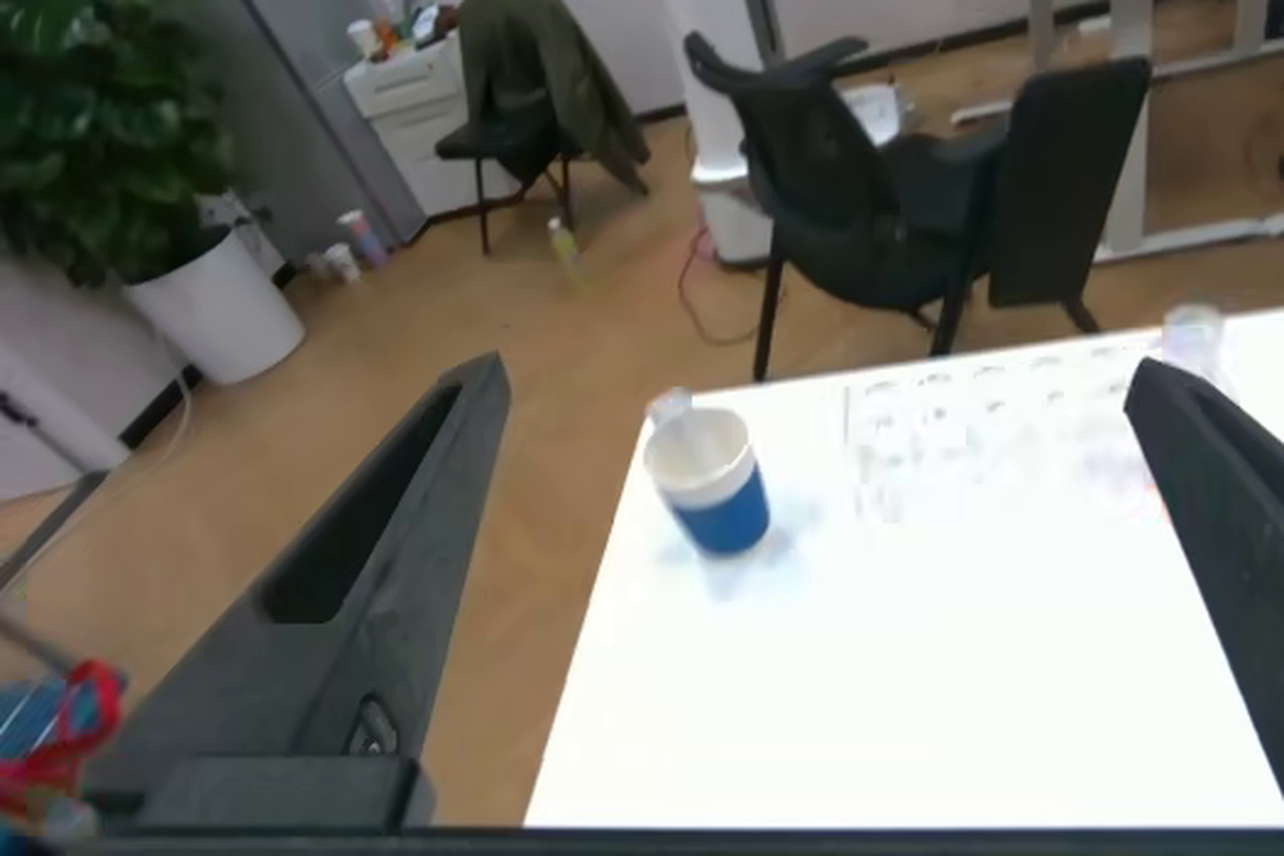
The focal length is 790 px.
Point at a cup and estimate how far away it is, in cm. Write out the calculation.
Pixel: (703, 465)
Opposite edges: (682, 405), (729, 552)
Size in pixels = √((729 − 682)² + (552 − 405)²) = 154 px
Actual size ≈ 10.7 cm
Depth = focal length × actual size ÷ size in pixels = 790 × 10.7 ÷ 154 = 54.9 cm
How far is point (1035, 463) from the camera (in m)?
0.531
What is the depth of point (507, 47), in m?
2.535
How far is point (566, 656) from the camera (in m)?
1.422
